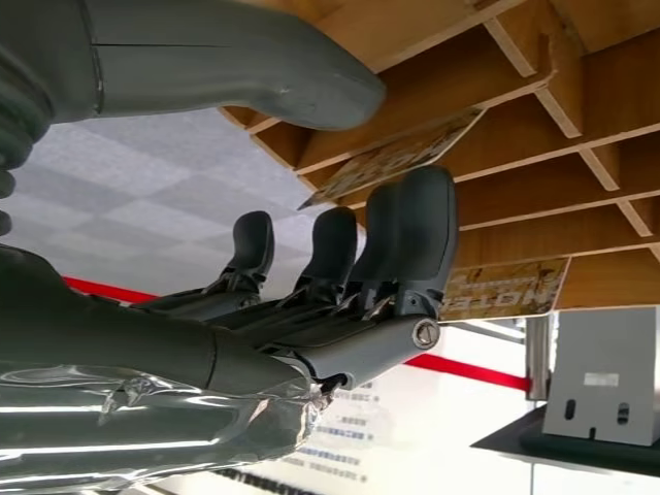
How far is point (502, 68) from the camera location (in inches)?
5.19

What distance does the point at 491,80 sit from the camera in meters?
0.133

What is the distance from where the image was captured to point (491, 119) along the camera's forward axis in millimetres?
161

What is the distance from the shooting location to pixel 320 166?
177 mm

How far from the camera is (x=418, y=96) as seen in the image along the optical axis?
0.152m

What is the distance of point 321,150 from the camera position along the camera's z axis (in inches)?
6.99

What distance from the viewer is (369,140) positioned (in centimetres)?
16.0

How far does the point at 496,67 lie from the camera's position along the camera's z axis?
13.4 cm

